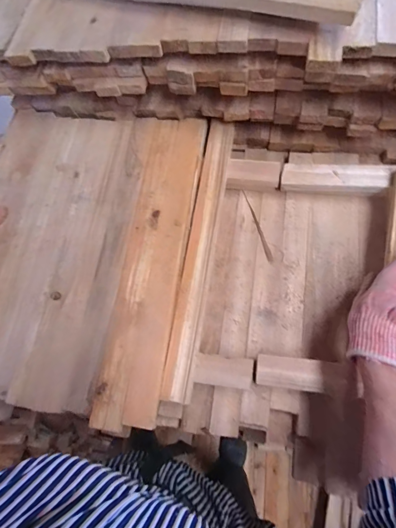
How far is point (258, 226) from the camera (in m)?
0.574
